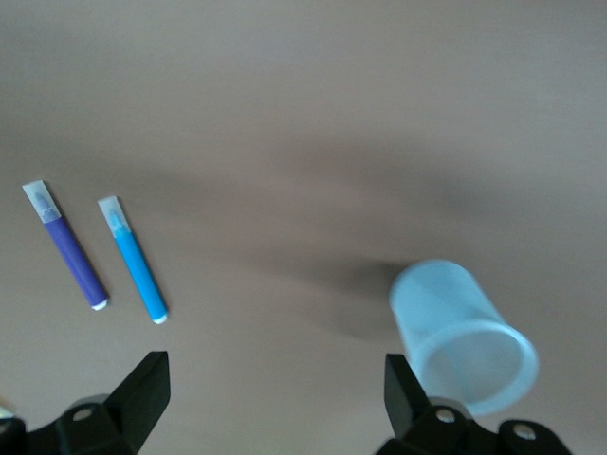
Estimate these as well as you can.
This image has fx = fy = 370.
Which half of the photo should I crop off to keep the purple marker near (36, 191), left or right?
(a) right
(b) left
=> a
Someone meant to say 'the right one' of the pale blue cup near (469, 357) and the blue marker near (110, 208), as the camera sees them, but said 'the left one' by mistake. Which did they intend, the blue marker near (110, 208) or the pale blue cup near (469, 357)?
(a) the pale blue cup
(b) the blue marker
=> a
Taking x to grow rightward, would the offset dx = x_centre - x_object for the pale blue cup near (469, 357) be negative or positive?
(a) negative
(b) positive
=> a
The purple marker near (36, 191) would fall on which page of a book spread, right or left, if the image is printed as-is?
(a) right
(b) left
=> b
